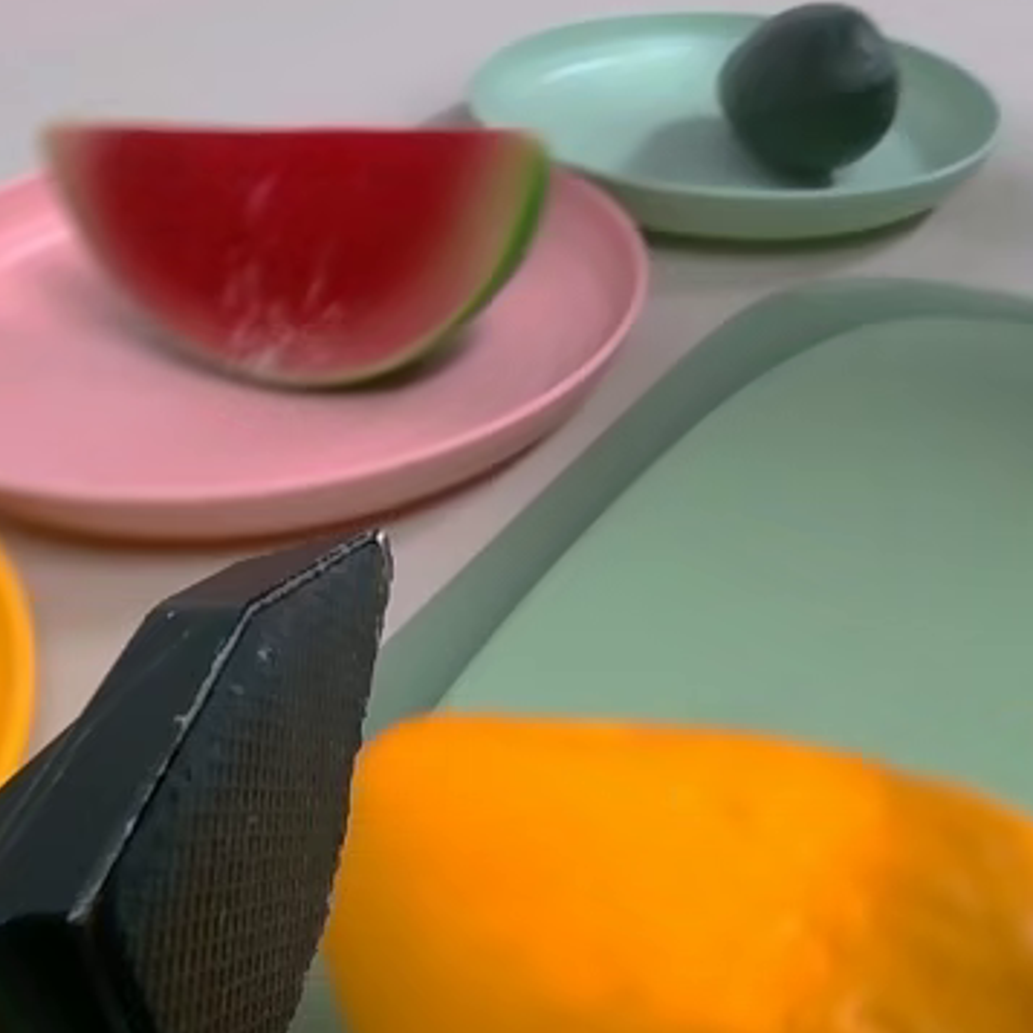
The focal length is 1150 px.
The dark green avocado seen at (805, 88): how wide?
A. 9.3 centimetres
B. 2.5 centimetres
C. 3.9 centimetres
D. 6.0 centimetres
D.
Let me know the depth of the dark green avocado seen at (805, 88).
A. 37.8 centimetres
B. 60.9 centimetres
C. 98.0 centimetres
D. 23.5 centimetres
A.
